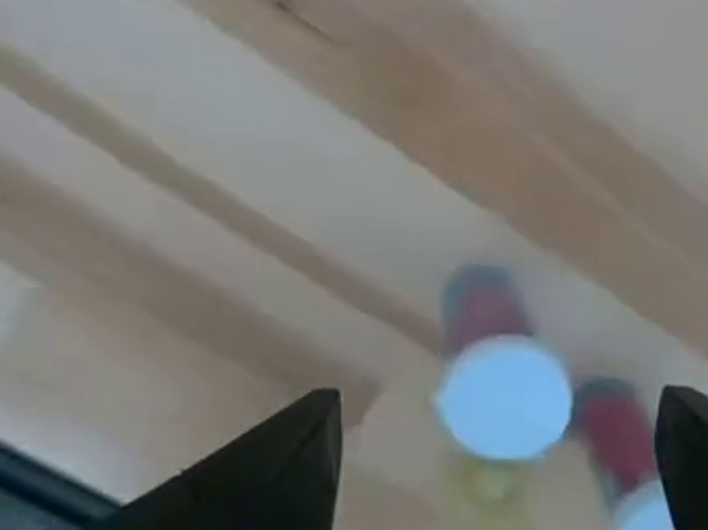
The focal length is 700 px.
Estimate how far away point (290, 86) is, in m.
0.17
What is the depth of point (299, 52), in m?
0.17
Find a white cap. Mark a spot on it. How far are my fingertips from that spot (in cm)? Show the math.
Where the fingertips would meet: at (499, 420), depth ~ 10.9 cm
White cap: at (503, 400), depth ~ 14.2 cm
Ahead = object depth - fingertip depth = 14.2 - 10.9 = 3.3 cm
Right of the fingertips ~ 0.4 cm
Down from the fingertips ~ 0.2 cm
Straight-line distance = sqrt(ahead**2 + right**2 + down**2) = sqrt(3.3**2 + 0.4**2 + 0.2**2) = 3.3 cm
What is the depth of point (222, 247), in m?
0.18
